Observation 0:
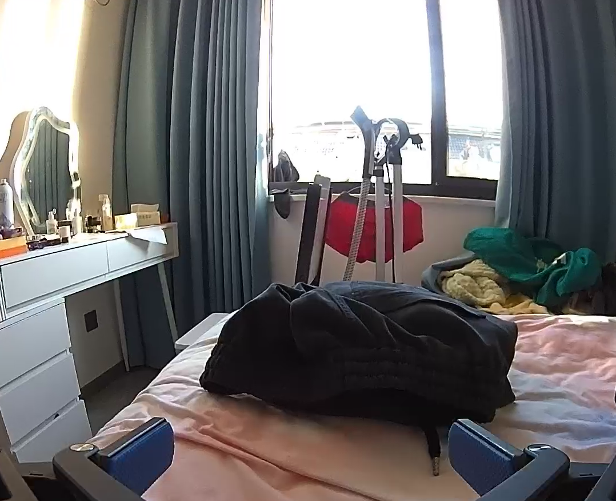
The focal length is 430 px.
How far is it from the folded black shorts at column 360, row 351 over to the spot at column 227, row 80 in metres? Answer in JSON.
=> {"value_m": 1.79}
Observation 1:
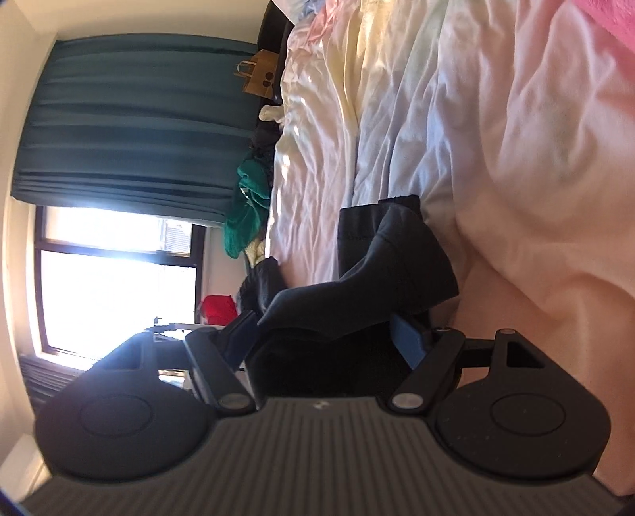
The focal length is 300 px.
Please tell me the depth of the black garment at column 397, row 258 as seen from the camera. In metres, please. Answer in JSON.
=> {"value_m": 0.14}
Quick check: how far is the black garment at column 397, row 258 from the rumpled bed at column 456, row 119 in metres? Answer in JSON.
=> {"value_m": 0.13}
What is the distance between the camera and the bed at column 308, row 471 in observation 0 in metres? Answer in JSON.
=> {"value_m": 0.33}
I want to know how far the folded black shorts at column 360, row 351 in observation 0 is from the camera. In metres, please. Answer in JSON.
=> {"value_m": 0.43}
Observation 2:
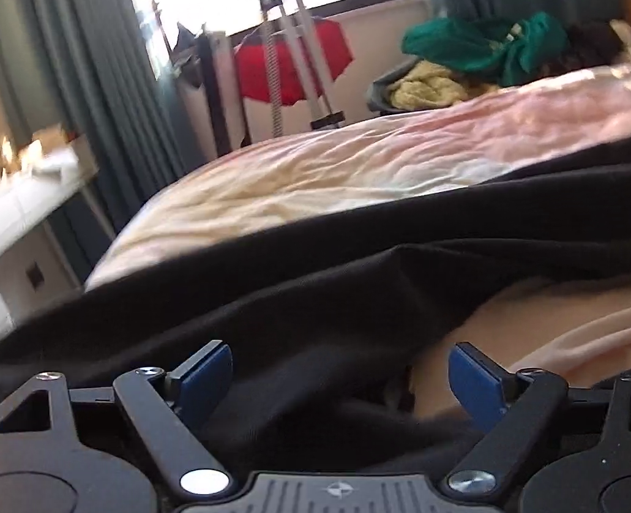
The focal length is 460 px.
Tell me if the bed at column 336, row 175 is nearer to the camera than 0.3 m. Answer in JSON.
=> {"value": false}
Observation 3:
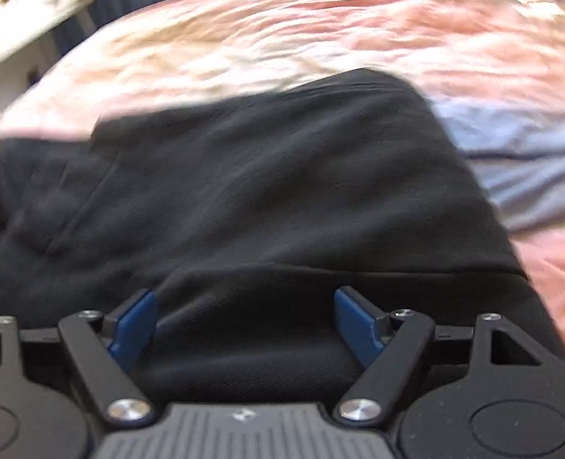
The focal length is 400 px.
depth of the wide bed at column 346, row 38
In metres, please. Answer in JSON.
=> {"value_m": 0.47}
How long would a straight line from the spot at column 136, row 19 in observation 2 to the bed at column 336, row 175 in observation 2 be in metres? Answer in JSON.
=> {"value_m": 1.45}
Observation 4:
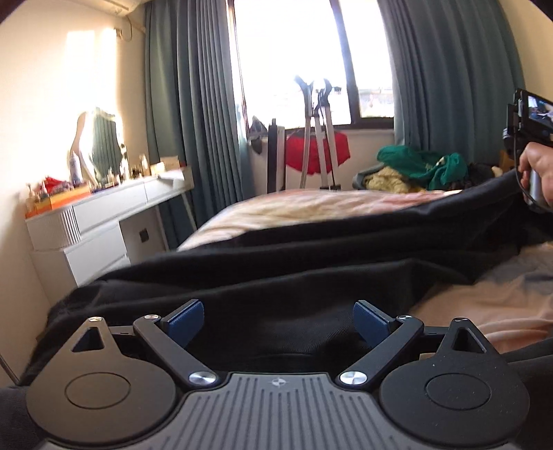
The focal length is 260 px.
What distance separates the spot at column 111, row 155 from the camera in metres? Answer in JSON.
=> {"value_m": 1.37}
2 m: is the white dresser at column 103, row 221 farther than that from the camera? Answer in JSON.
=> {"value": false}
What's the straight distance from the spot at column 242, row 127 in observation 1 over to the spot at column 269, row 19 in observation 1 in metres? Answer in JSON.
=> {"value_m": 0.70}
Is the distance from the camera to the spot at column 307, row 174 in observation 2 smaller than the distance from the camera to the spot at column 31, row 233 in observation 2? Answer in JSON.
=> {"value": true}
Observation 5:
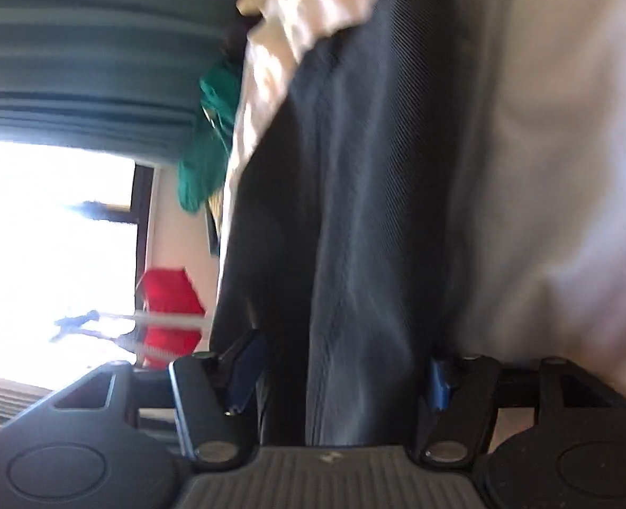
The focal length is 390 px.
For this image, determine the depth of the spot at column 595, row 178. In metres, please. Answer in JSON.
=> {"value_m": 0.09}
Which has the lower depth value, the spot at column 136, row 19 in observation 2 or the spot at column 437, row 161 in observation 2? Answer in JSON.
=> {"value": "spot at column 437, row 161 in observation 2"}
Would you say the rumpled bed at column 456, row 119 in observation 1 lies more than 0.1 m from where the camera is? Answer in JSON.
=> {"value": true}
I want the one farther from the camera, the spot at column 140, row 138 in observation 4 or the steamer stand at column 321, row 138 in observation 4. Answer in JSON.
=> {"value": "spot at column 140, row 138 in observation 4"}
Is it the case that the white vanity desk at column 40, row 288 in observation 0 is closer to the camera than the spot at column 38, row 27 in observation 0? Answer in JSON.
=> {"value": true}
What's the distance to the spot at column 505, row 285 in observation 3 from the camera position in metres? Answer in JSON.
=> {"value_m": 0.16}
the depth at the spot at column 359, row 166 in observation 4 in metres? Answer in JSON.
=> {"value_m": 1.71}
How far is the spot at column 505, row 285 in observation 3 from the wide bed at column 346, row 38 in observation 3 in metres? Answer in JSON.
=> {"value_m": 0.41}
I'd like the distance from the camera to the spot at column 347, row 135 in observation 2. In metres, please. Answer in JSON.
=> {"value_m": 0.63}
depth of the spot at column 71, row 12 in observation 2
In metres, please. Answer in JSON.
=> {"value_m": 1.49}
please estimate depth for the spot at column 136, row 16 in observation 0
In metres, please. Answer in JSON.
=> {"value_m": 1.95}
